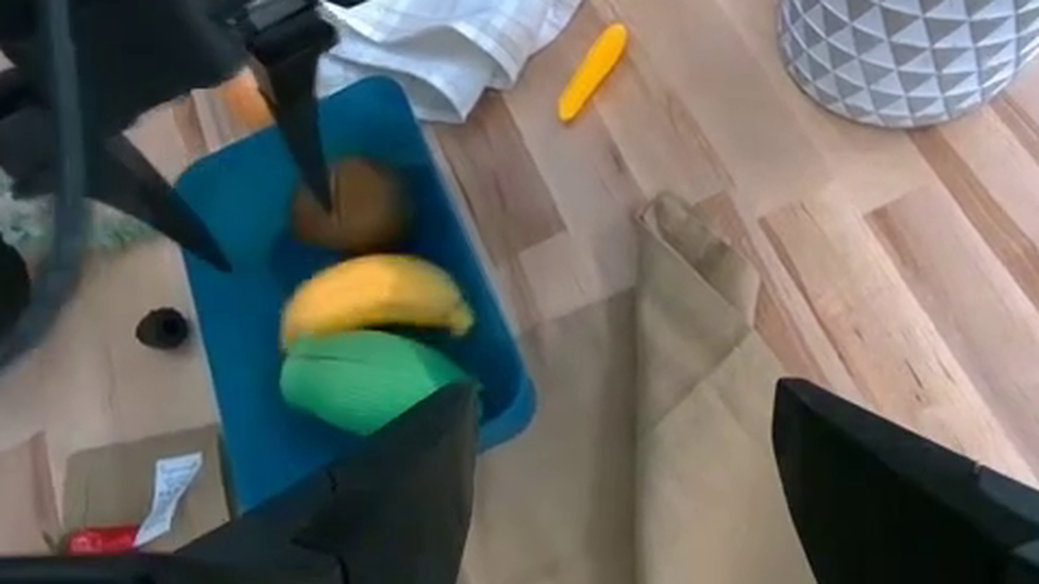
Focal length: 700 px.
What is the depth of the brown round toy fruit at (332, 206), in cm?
33.8
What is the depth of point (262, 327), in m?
0.359
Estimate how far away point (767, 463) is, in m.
0.317
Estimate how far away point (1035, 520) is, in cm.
6.3
